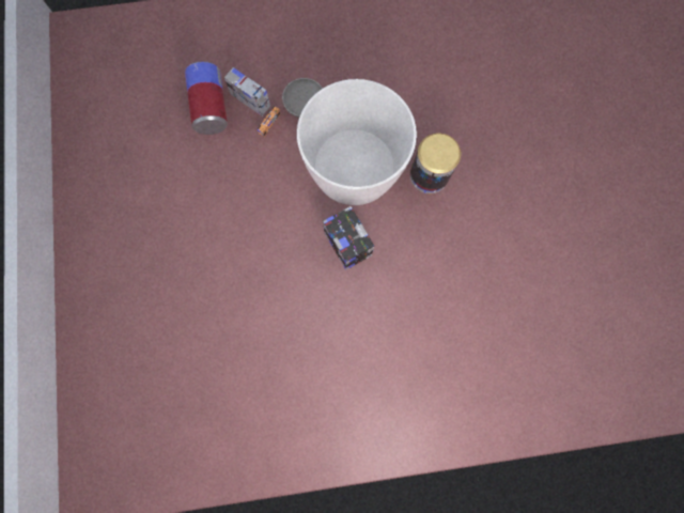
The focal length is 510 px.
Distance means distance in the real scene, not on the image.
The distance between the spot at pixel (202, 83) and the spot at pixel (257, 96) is 10.4 centimetres.
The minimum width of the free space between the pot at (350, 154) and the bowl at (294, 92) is 4.2 centimetres.
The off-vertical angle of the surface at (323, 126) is 10 deg.
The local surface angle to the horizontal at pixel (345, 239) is 0 deg.
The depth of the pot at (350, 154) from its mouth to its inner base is 13.8 centimetres.
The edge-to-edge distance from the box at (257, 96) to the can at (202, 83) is 1.0 centimetres.
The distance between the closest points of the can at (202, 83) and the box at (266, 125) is 5.7 centimetres.
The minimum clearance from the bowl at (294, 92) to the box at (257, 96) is 2.6 centimetres.
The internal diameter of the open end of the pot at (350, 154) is 18.9 centimetres.
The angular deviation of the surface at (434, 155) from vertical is 90 deg.
